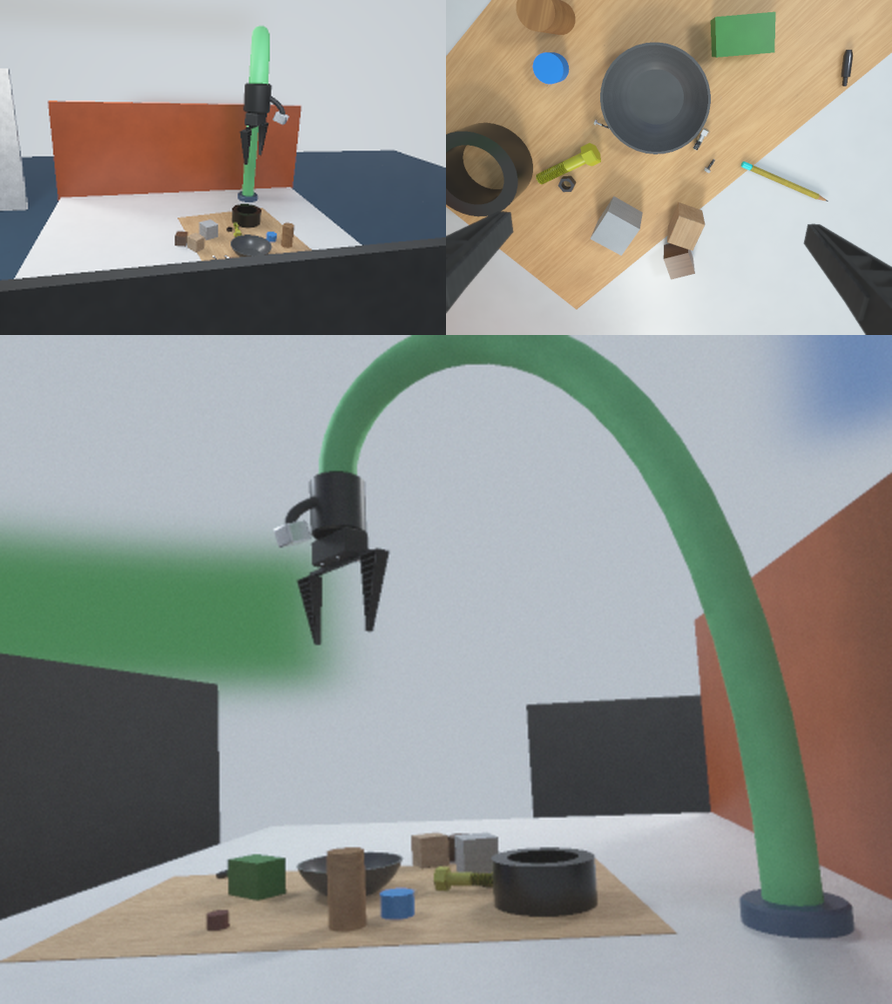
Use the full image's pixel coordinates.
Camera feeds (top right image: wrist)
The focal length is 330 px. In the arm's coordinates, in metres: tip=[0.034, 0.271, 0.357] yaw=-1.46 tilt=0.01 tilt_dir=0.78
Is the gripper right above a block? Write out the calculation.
Block: pixel (743, 34)
Going straight down, the gripper lands at: (666, 104)
Gap right in the picture ~ 0.078 m
Gap up in the picture ~ 0.082 m
Picture right, in the arm's axes = (cos(yaw), sin(yaw)) = (cos(-1.46), sin(-1.46)) = (0.111, -0.994)
Picture up, in the arm's axes = (-sin(yaw), cos(yaw)) = (0.994, 0.111)
Move = gap right * picture right + gap up * picture up = 0.078 * (0.111, -0.994) + 0.082 * (0.994, 0.111) = (0.090, -0.068) m
Target = tip + move = (0.034, 0.271) + (0.090, -0.068) = (0.124, 0.203) m
Distance to move = sqrt(0.090**2 + (-0.068)**2) = 0.113 m
Lined up (within 0.02 m)? 0.113 >= 0.02, so no
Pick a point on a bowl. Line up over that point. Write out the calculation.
Bowl: pixel (655, 98)
Going straight down, the gripper lands at: (666, 104)
Gap right in the picture ~ -0.014 m
Gap up in the picture ~ 0.007 m
Picture right, in the arm's axes = (cos(yaw), sin(yaw)) = (cos(-1.46), sin(-1.46)) = (0.111, -0.994)
Picture up, in the arm's axes = (-sin(yaw), cos(yaw)) = (0.994, 0.111)
Move = gap right * picture right + gap up * picture up = -0.014 * (0.111, -0.994) + 0.007 * (0.994, 0.111) = (0.005, 0.015) m
Target = tip + move = (0.034, 0.271) + (0.005, 0.015) = (0.039, 0.286) m
Distance to move = sqrt(0.005**2 + 0.015**2) = 0.016 m
Lined up already (within 0.02 m)? 0.016 < 0.02, so yes
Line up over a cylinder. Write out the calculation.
Cylinder: pixel (550, 67)
Going straight down, the gripper lands at: (666, 104)
Gap right in the picture ~ -0.135 m
Gap up in the picture ~ 0.038 m
Picture right, in the arm's axes = (cos(yaw), sin(yaw)) = (cos(-1.46), sin(-1.46)) = (0.111, -0.994)
Picture up, in the arm's axes = (-sin(yaw), cos(yaw)) = (0.994, 0.111)
Move = gap right * picture right + gap up * picture up = -0.135 * (0.111, -0.994) + 0.038 * (0.994, 0.111) = (0.023, 0.138) m
Target = tip + move = (0.034, 0.271) + (0.023, 0.138) = (0.057, 0.409) m
Distance to move = sqrt(0.023**2 + 0.138**2) = 0.140 m
Lined up already (within 0.02 m)? 0.140 >= 0.02, so no
